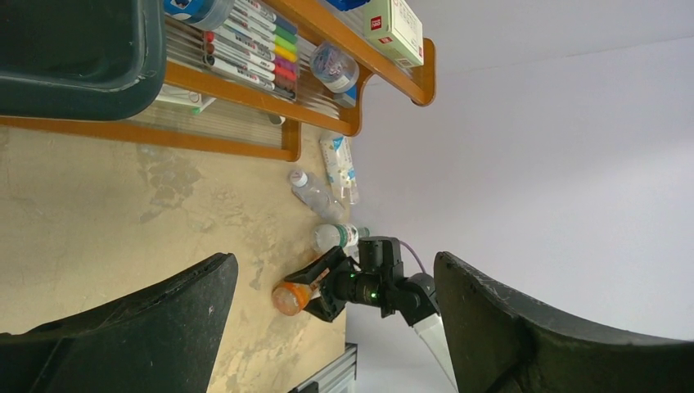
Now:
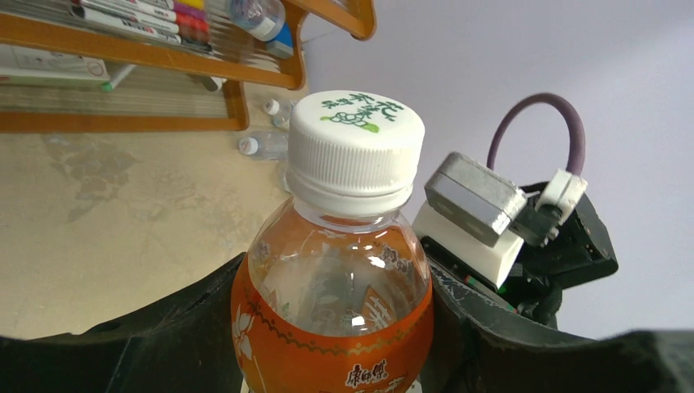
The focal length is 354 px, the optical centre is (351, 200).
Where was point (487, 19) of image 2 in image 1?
[528, 99]
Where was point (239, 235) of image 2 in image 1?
[270, 257]
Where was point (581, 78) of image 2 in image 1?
[608, 167]
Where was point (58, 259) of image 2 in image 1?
[125, 254]
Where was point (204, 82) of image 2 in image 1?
[270, 115]
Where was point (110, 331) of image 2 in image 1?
on the gripper
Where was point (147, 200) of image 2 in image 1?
[203, 213]
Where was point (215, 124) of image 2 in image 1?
[271, 153]
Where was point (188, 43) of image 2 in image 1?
[279, 90]
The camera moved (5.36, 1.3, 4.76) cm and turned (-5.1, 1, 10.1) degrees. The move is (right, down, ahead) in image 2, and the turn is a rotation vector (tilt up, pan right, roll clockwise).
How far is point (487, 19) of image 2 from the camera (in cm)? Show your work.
Match in image 1: (528, 99)
Lens distortion: small
With the camera's turn undone = (528, 99) rotated by (5.1, -1, -10.1) degrees = (503, 35)
Shift in x = 503 - 487 = 16 px
Pixels from centre = 503 - 351 = 152 px
Depth = (focal length × move right - pixels from centre × move ahead) / shift = (354 × 5.36 - 152 × 4.76) / 16 = (1897.44 - 723.52) / 16 = 1173.92 / 16 = 73.4 cm
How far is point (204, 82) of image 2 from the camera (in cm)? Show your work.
Match in image 1: (270, 115)
Lens distortion: small
With the camera's turn undone = (270, 115) rotated by (5.1, -1, -10.1) degrees = (245, 97)
Shift in x = 245 - 204 = 41 px
Pixels from centre = 245 - 351 = -106 px
Depth = (focal length × move right - pixels from centre × move ahead) / shift = (354 × 5.36 - (-106) × 4.76) / 41 = (1897.44 - (-504.56)) / 41 = 2402 / 41 = 58.6 cm
